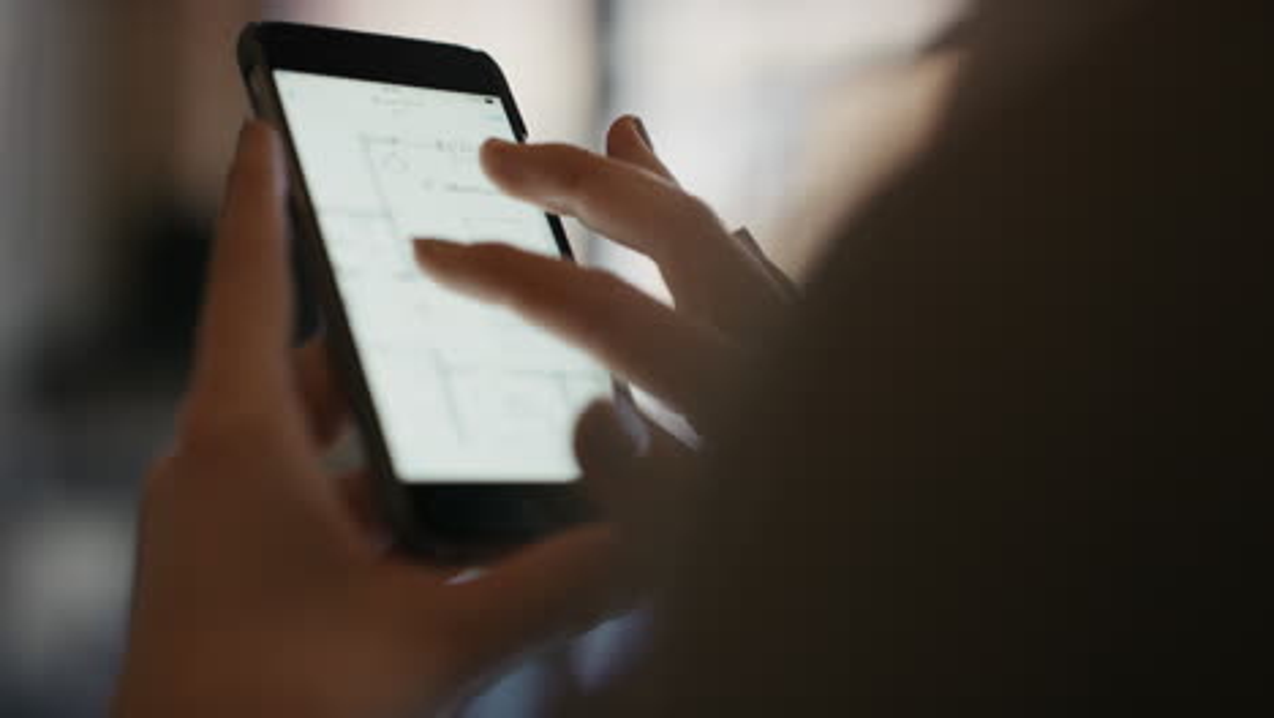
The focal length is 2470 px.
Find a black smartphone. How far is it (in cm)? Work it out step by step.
Location: (393, 319)
Opposite edges: (338, 31), (513, 542)
Apparent span = √((513 - 338)² + (542 - 31)²) = 540 px
Actual span ≈ 13.0 cm
Depth = focal length · actual span / apparent span = 2470 · 13.0 / 540 = 59.5 cm
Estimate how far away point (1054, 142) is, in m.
0.361
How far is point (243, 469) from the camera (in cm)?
47.5
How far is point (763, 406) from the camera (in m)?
0.361
